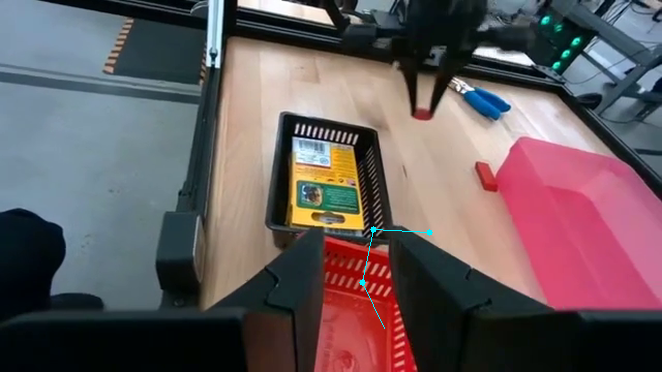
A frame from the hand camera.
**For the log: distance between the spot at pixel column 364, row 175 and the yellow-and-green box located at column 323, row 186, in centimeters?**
6.1

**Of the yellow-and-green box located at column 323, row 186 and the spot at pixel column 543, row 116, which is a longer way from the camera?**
spot at pixel column 543, row 116

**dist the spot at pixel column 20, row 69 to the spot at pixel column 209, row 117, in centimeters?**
172.1

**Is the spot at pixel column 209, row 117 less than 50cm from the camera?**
yes

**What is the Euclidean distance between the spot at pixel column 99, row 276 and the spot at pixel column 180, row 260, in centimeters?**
103.9

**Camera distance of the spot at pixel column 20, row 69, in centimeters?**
150.7

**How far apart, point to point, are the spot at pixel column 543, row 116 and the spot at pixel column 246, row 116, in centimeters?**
57.7

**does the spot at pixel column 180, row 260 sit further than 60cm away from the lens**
no

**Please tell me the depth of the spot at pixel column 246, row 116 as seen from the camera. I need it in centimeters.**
43.3

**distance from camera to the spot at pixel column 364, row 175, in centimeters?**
37.5

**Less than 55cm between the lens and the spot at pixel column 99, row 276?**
no

